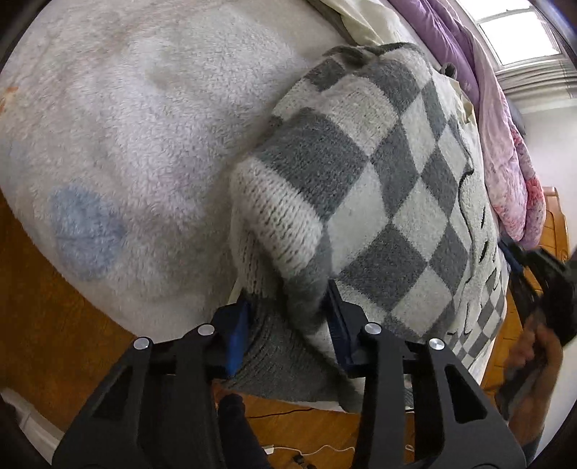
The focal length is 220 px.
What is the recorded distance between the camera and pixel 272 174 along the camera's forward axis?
9.1 centimetres

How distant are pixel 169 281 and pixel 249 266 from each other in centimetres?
4.6

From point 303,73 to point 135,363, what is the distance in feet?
0.670

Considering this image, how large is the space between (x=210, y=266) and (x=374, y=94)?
5.51 inches

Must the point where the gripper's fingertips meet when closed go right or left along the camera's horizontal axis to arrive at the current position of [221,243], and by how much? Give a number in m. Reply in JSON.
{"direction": "left", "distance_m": 0.035}

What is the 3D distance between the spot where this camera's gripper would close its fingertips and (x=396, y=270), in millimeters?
73

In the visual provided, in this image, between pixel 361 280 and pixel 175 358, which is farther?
pixel 361 280

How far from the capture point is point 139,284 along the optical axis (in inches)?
3.67

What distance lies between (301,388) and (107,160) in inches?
6.73

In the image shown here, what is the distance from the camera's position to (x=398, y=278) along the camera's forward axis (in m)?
0.132

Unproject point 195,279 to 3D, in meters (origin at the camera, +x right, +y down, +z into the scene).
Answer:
(-0.048, 0.025, 0.109)

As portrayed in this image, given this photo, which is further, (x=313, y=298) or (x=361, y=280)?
(x=361, y=280)

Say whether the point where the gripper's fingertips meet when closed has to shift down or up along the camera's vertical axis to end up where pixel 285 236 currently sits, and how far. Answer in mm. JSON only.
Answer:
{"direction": "up", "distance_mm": 33}

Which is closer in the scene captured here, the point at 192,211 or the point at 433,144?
the point at 192,211

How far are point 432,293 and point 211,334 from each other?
0.161 m

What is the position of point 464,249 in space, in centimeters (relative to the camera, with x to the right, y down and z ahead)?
(16.6, 1.6, 15.6)

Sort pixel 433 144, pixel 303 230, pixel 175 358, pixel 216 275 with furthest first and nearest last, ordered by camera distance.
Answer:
pixel 433 144 → pixel 216 275 → pixel 303 230 → pixel 175 358

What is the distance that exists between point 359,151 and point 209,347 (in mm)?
114

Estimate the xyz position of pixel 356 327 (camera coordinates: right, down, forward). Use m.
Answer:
(0.027, 0.037, 0.077)

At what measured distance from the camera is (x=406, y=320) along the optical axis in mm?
136

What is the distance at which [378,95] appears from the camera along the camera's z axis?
0.110 m

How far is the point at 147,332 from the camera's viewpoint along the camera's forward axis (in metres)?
0.096

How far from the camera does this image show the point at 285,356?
104 millimetres

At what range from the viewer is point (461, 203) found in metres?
0.158

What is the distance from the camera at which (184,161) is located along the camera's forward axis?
0.105 meters

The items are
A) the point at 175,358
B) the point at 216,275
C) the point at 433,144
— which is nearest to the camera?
the point at 175,358

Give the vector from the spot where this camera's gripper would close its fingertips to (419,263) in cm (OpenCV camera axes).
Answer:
(9.6, -1.2, 0.7)
